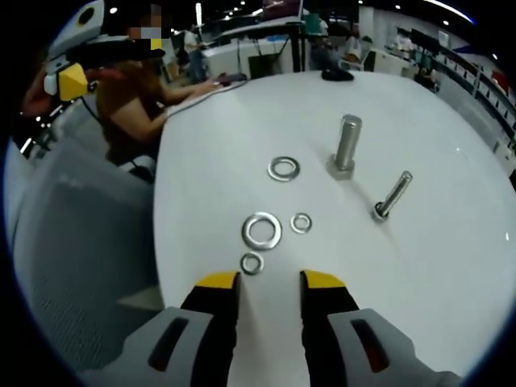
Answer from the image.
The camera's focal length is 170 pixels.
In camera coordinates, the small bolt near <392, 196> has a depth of 11cm.
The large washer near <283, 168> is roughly 4cm across.
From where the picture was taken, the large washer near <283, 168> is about 19cm away.
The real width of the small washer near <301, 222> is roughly 2cm.
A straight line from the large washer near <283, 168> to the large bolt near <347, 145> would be 8cm long.
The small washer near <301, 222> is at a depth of 15cm.
